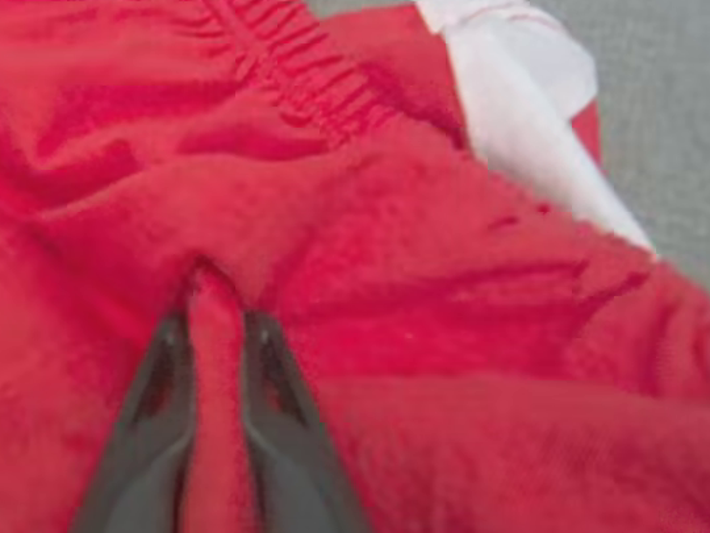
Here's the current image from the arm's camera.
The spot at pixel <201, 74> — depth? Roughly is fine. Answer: It's roughly 15 cm from the lens.
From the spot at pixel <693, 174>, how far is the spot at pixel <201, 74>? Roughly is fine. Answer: They're about 11 cm apart.
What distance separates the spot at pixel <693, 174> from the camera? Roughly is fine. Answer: Approximately 15 cm.
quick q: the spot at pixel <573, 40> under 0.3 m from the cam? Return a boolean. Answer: True
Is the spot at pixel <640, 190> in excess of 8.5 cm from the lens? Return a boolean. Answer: True
